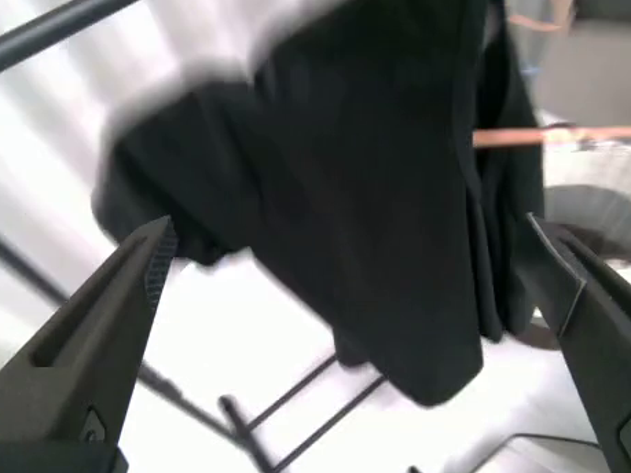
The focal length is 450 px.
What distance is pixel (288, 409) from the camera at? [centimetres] around 126.3 centimetres
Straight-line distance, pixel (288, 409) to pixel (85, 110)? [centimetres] around 93.5 centimetres
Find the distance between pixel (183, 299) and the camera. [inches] around 59.9 inches
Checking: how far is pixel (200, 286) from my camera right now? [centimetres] around 154.6 centimetres
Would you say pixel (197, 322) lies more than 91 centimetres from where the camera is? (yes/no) yes
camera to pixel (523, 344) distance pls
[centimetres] around 122.7 centimetres
